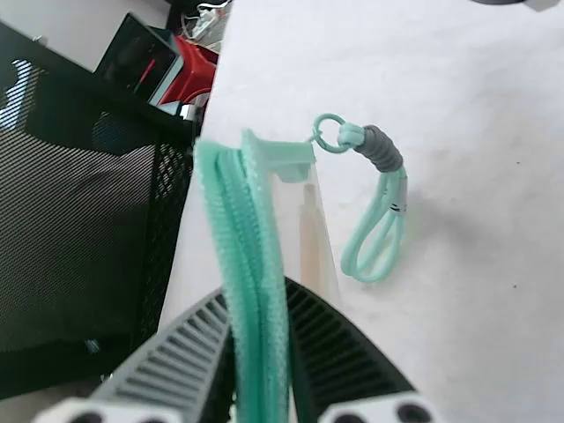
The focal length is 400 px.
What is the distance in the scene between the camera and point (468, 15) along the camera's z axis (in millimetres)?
281

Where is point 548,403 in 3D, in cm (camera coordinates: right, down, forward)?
(14.2, 10.0, 21.0)

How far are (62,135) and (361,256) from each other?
1.473ft

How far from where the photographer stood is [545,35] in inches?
9.47

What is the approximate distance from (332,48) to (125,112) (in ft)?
1.175

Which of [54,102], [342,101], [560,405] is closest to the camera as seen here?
[560,405]

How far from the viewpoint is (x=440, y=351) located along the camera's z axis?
25.7cm

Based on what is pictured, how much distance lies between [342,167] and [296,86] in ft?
0.376

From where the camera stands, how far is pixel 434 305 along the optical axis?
26.2 centimetres

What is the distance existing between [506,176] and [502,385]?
4.79 inches

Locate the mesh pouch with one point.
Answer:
(252,264)

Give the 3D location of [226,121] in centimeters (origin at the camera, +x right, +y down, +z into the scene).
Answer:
(-6.8, -11.4, 48.3)

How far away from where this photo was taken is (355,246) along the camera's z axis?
0.309 metres

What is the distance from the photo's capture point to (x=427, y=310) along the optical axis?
264 millimetres

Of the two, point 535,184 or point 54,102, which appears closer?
point 535,184

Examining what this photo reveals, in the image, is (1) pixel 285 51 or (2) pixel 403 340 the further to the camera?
(1) pixel 285 51

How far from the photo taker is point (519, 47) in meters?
0.250

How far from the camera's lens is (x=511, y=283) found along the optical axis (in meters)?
0.230
